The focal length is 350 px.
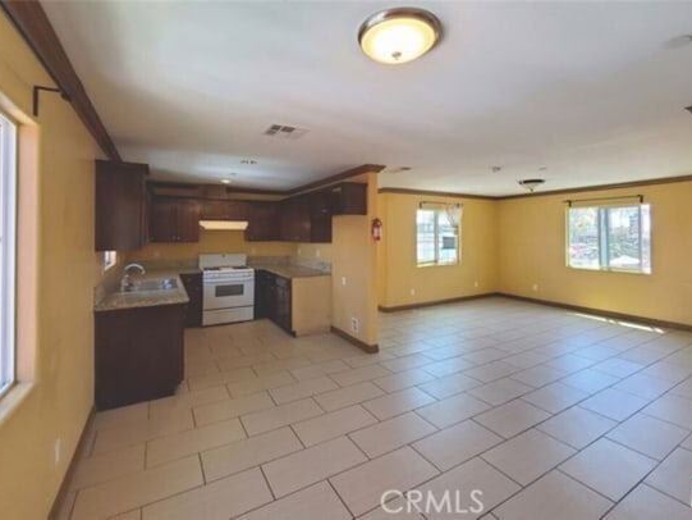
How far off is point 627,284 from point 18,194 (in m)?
7.94

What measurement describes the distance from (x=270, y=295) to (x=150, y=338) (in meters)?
2.97

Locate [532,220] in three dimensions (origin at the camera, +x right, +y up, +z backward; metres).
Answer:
(4.08, 0.85, -7.68)

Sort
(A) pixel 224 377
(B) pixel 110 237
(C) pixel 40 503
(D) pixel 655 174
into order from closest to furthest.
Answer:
(C) pixel 40 503, (B) pixel 110 237, (A) pixel 224 377, (D) pixel 655 174

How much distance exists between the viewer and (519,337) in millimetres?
5228

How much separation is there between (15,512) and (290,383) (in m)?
2.30

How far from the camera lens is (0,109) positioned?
56.0 inches

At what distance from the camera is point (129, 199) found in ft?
10.2

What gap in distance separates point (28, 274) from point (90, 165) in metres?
1.58

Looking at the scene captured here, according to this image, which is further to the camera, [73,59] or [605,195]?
[605,195]

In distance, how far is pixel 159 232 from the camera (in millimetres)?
5739

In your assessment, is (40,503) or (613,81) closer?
(40,503)

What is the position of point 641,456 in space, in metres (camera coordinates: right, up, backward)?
(2.04, -1.35, -2.43)

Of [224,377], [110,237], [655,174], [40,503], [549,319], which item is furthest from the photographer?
[549,319]

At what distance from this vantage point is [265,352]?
14.7ft

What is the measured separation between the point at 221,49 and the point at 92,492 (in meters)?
2.59

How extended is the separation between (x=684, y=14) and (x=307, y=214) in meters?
4.68

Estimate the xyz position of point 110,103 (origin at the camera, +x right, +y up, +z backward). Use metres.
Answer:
(-1.66, 1.11, -2.44)

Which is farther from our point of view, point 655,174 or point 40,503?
point 655,174

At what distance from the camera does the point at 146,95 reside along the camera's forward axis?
2.31 m

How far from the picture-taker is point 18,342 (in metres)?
1.59

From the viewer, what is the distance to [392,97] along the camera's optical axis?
92.1 inches

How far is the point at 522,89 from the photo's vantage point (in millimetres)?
2203
